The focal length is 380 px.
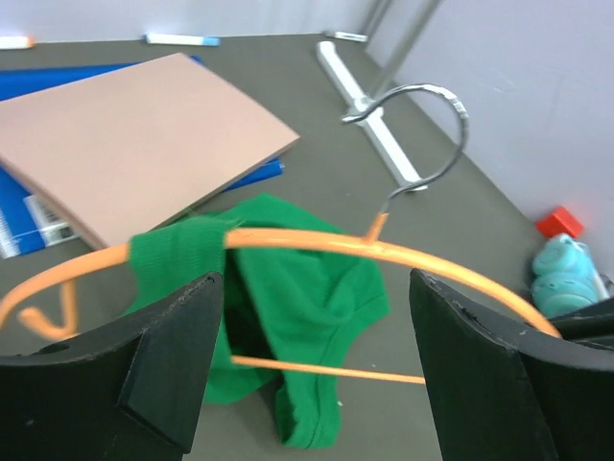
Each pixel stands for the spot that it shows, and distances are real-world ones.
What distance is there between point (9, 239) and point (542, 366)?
16.55 inches

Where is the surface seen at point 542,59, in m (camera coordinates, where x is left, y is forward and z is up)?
(-0.413, 0.664, 0.308)

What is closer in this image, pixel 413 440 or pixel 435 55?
pixel 413 440

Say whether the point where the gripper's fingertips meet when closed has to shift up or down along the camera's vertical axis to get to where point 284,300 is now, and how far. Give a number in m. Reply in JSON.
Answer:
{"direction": "down", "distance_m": 0.044}

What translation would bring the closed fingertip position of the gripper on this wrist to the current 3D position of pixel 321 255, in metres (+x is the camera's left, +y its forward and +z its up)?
(-0.010, 0.267, -0.008)

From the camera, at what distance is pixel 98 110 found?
43.8cm

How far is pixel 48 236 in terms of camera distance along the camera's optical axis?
0.352 metres

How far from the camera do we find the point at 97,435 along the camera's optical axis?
6.8 centimetres

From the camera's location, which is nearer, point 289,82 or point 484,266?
point 484,266

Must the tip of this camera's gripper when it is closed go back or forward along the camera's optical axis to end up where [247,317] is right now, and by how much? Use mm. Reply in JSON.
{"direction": "forward", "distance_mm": 194}

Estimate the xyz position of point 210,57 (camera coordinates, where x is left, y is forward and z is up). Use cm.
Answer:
(16.8, 61.7, 28.8)

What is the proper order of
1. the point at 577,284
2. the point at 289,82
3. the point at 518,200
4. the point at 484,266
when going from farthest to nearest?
the point at 518,200, the point at 289,82, the point at 484,266, the point at 577,284

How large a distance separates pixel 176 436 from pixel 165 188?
333mm

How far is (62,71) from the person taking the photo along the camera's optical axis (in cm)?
47.4

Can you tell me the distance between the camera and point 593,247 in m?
0.711

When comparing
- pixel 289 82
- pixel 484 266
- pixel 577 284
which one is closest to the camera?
pixel 577 284

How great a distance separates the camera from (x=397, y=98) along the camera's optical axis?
0.791 metres

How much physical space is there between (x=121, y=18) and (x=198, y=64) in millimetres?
119

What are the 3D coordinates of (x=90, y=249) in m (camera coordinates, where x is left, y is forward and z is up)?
(0.219, 0.368, -0.018)

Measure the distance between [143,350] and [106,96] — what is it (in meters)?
0.475

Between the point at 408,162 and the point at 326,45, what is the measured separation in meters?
0.307

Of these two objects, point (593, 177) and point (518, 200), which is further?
point (518, 200)

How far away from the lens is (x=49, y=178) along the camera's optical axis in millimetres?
355

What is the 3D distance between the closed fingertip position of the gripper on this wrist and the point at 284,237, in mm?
45

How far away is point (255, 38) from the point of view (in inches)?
27.61

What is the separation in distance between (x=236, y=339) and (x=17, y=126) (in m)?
0.320

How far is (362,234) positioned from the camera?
52.6cm
